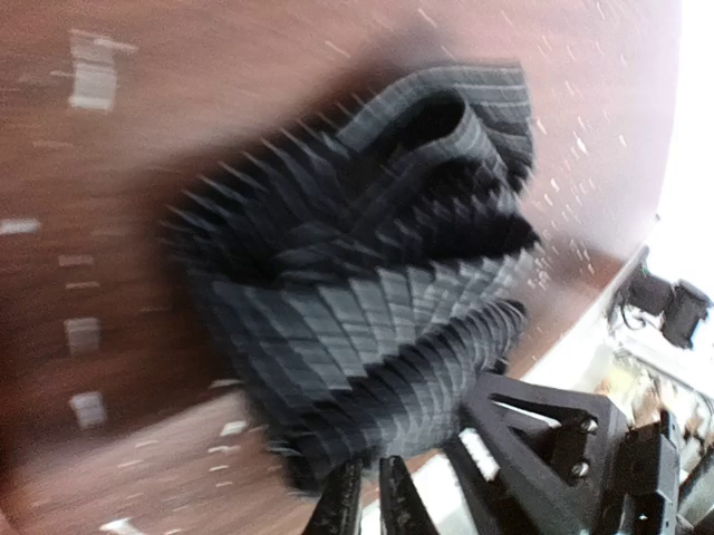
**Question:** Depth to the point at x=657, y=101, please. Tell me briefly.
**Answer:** Approximately 0.311 metres.

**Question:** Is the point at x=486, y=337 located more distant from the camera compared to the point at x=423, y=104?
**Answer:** Yes.

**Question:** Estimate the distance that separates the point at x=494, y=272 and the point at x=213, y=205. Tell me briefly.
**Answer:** Best guess: 0.081 metres.

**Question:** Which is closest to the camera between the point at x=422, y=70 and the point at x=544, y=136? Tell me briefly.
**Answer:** The point at x=422, y=70, I think.

